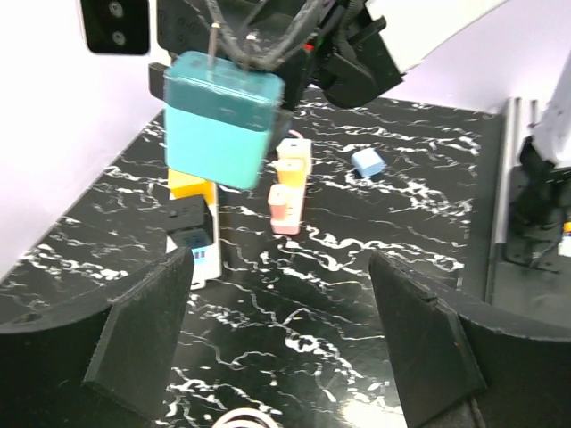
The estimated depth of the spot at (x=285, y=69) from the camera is 206 millimetres.
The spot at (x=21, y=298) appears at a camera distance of 563 millimetres.
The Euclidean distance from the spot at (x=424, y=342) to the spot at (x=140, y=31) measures 255 millimetres.
